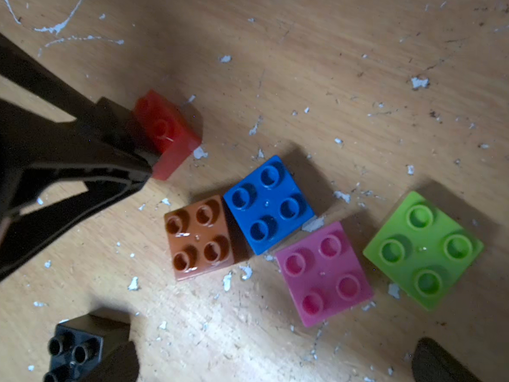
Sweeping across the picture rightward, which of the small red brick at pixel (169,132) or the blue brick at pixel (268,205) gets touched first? The small red brick.
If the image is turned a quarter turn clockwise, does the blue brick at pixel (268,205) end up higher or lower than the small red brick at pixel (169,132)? Lower.
